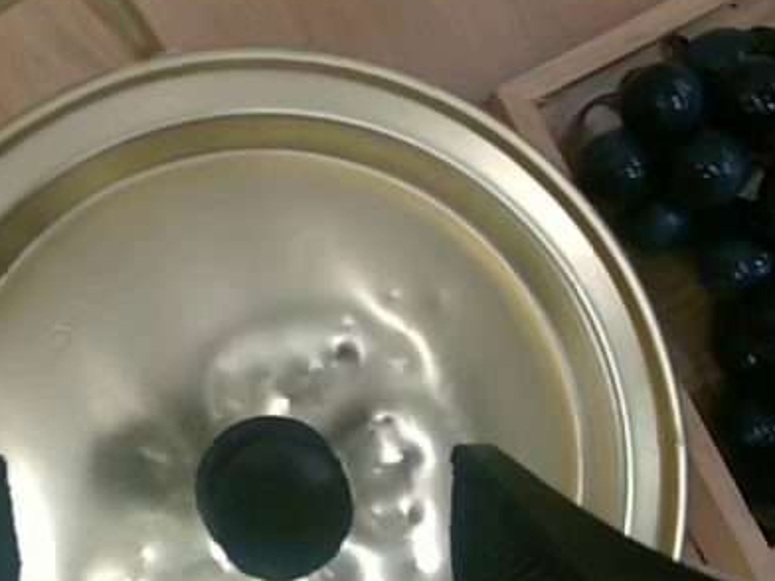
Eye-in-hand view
From the camera, how far is the lid?
about 15.1cm
From the camera, how far is the knob?
about 12.5cm
What would you say the width of the knob is?
about 2.5cm
